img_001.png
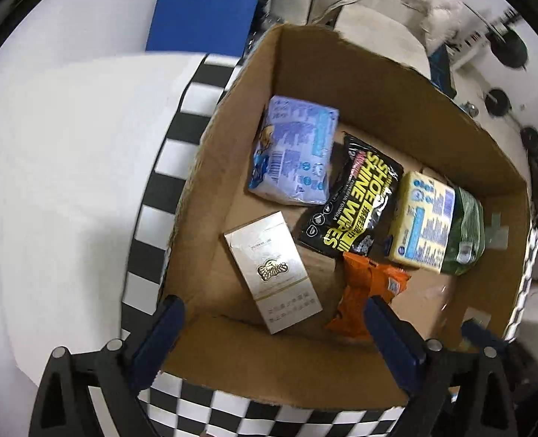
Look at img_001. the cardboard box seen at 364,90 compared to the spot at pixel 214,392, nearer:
The cardboard box seen at 364,90.
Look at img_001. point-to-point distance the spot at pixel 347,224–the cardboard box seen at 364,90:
14.1 cm.
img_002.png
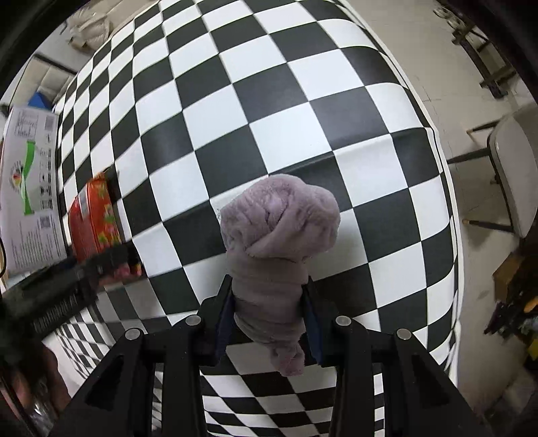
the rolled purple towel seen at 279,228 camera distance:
8.5 cm.
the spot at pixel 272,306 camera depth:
9.4 cm.
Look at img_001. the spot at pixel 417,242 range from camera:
20.4 cm.
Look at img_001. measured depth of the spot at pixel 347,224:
22.2 cm.
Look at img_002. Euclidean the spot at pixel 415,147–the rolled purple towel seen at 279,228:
11.6 cm.
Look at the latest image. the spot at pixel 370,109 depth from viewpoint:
11.1 cm.
